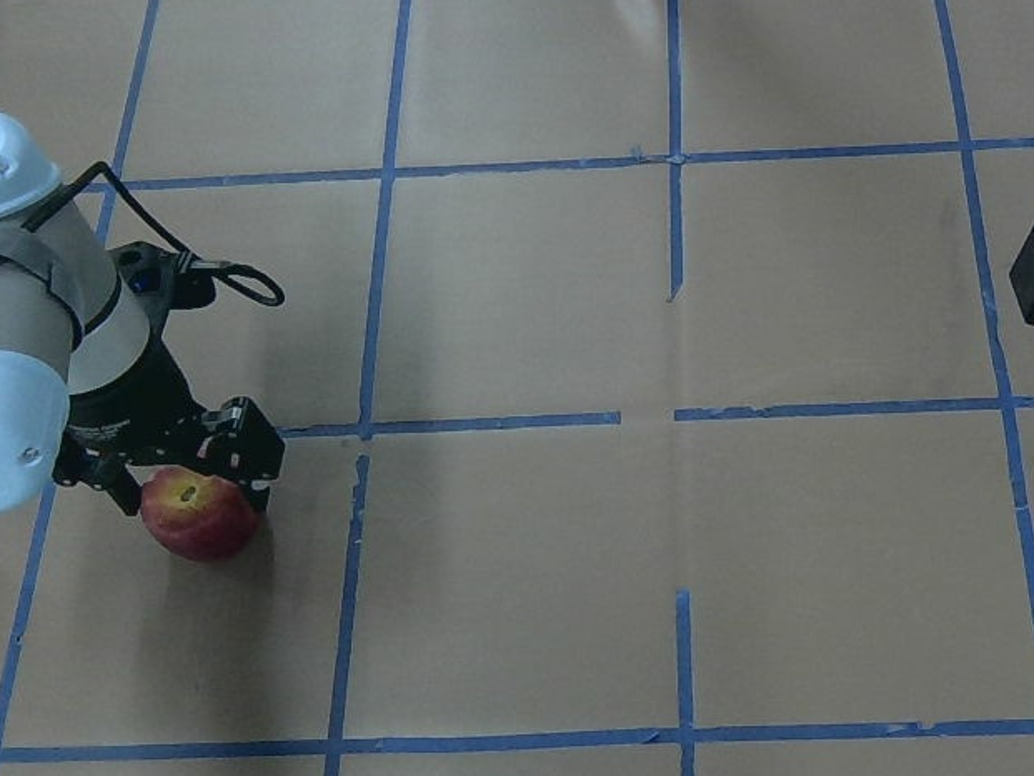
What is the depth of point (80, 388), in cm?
65.6
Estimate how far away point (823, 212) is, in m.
0.95
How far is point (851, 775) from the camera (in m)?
0.77
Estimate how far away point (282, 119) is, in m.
1.03
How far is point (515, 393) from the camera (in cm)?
90.1
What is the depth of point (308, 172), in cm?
99.8
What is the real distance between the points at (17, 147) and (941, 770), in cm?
64.8
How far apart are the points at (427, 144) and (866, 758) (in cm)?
61.6
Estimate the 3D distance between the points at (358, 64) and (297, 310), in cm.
25.4
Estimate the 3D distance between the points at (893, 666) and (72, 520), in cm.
61.4
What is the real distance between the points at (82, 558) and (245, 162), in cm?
36.3
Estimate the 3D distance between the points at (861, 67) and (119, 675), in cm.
76.5
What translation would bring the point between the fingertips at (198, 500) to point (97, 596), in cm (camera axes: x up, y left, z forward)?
-7.2, 8.7, 3.2
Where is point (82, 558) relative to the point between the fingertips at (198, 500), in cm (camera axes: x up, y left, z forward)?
-4.6, 10.5, 4.8
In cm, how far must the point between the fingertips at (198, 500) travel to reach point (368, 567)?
12.7
